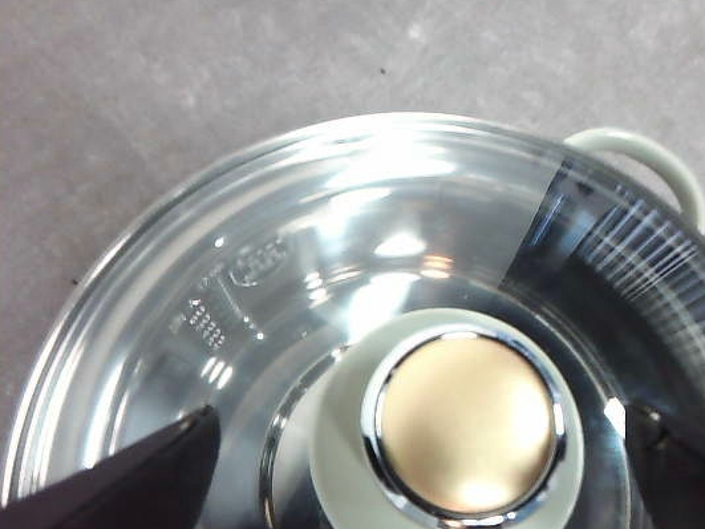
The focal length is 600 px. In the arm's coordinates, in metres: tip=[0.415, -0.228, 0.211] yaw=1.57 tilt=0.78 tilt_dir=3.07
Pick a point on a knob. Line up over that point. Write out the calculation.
Knob: at (462, 444)
Going straight down, the gripper lands at: (422, 421)
Gap right in the picture: about 0.008 m
Gap up in the picture: about -0.005 m
Picture right, in the arm's axes = (cos(yaw), sin(yaw)) = (cos(1.57), sin(1.57)) = (0.001, 1.000)
Picture up, in the arm's axes = (-sin(yaw), cos(yaw)) = (-1.000, 0.001)
Move = gap right * picture right + gap up * picture up = 0.008 * (0.001, 1.000) + (-0.005) * (-1.000, 0.001) = (0.005, 0.008) m
Target = tip + move = (0.415, -0.228) + (0.005, 0.008) = (0.420, -0.220) m
Distance to move = sqrt(0.005^2 + 0.008^2) = 0.009 m
Lined up to begin with (within 0.02 m)? 0.009 < 0.02, so yes
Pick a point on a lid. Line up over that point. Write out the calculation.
Lid: at (280, 273)
Going straight down, the gripper lands at: (422, 421)
Gap right in the picture: about -0.049 m
Gap up in the picture: about 0.074 m
Picture right, in the arm's axes = (cos(yaw), sin(yaw)) = (cos(1.57), sin(1.57)) = (0.001, 1.000)
Picture up, in the arm's axes = (-sin(yaw), cos(yaw)) = (-1.000, 0.001)
Move = gap right * picture right + gap up * picture up = -0.049 * (0.001, 1.000) + 0.074 * (-1.000, 0.001) = (-0.074, -0.049) m
Target = tip + move = (0.415, -0.228) + (-0.074, -0.049) = (0.341, -0.277) m
Distance to move = sqrt((-0.074)^2 + (-0.049)^2) = 0.089 m
Lined up to begin with (within 0.02 m)? 0.089 >= 0.02, so no
